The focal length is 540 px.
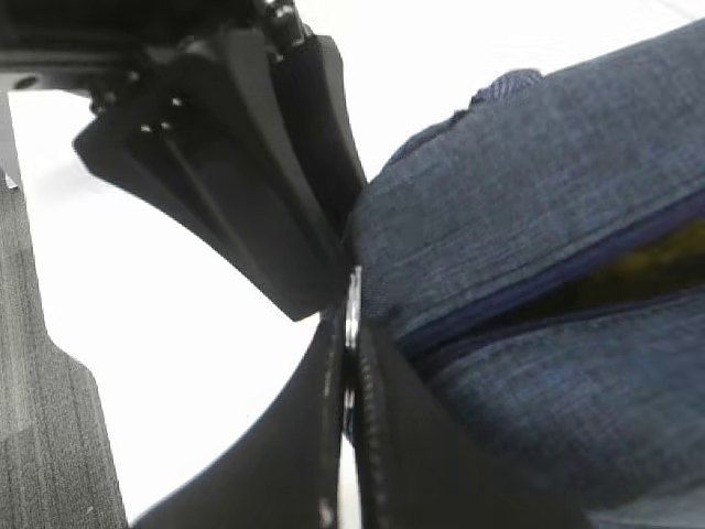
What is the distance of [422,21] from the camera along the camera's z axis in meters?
0.574

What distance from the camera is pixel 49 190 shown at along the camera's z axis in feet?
1.568

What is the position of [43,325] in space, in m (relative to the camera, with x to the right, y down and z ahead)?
(-0.749, 0.196, 1.310)

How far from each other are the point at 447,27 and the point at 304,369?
539mm

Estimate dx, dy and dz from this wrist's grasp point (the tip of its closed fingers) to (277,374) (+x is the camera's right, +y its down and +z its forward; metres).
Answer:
(-0.048, 0.057, 0.221)

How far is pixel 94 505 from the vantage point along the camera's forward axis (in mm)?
1039

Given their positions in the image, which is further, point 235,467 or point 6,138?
point 6,138

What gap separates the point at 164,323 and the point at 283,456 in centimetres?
33.4

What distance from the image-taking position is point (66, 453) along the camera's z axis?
110.8cm

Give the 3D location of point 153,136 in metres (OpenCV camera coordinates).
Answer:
(-0.051, -0.028, 0.139)

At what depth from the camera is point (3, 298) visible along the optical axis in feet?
4.527

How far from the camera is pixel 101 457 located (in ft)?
3.587

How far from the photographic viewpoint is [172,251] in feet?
1.367

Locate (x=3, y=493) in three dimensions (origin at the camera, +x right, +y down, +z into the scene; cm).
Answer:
(-69.8, 49.5, 107.7)

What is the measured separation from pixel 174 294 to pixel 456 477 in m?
0.357

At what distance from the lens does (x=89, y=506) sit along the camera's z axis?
3.407 feet

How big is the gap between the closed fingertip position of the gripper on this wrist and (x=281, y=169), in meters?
0.050

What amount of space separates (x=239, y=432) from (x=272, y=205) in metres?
0.224

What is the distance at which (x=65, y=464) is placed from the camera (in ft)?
3.588

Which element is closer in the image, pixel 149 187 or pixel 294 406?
pixel 294 406

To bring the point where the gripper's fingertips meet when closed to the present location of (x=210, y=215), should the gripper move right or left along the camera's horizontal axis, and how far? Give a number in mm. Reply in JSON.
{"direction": "left", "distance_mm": 38}

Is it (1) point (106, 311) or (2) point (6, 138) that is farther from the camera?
(2) point (6, 138)

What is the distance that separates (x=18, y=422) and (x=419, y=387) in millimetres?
1348

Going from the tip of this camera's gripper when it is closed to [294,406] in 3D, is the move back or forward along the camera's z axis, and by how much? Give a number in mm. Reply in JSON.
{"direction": "back", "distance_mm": 38}

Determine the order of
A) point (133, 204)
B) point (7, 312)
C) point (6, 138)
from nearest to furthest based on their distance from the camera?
point (133, 204) → point (6, 138) → point (7, 312)

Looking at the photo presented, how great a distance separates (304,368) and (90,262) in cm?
38.2

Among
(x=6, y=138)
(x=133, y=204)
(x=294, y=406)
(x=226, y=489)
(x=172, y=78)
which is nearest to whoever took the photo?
(x=226, y=489)
